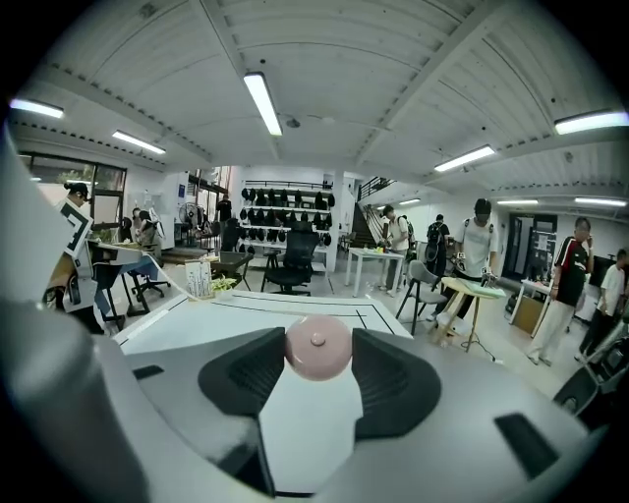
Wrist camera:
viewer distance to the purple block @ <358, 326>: not in view
pixel of the black office chair: <292, 260>
